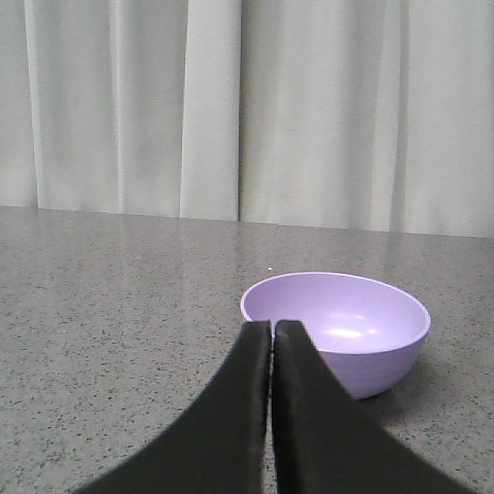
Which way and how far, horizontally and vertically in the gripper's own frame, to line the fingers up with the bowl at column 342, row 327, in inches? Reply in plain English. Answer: To line the gripper up with the bowl at column 342, row 327 in its own frame, it should move 2.2 inches to the right and 5.9 inches down.
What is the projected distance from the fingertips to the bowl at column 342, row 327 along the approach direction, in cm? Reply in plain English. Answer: Ignoring sideways offset, the bowl at column 342, row 327 is ahead of the fingertips along the approach axis by 25.7 centimetres.
